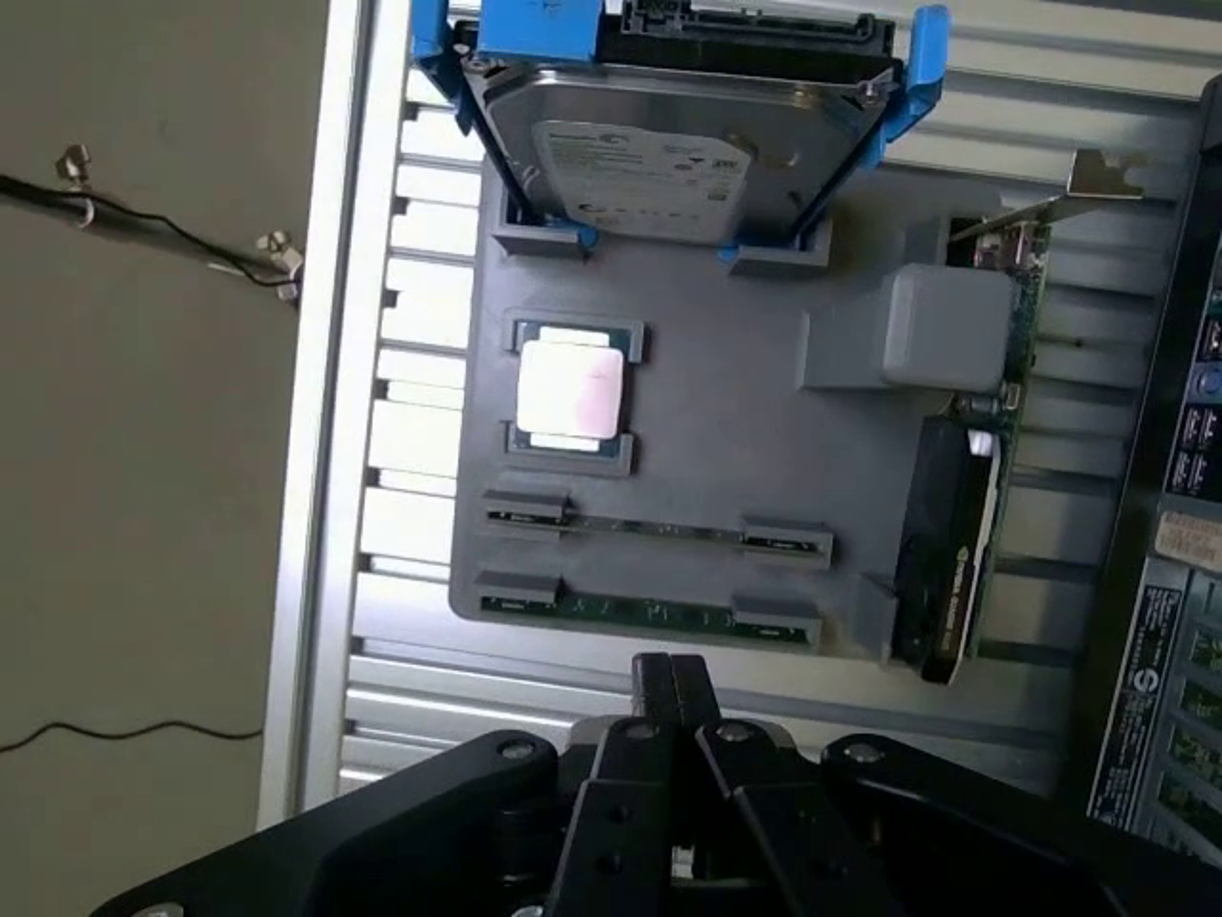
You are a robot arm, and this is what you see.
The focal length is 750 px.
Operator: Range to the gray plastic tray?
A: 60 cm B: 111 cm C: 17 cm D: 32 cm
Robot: D
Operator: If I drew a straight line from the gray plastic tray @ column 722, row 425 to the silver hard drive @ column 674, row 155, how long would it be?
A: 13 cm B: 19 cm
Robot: A
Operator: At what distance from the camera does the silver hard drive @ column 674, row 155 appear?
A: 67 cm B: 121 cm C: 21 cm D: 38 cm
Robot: C
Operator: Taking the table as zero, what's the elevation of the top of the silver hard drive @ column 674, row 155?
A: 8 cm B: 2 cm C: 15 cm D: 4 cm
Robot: C
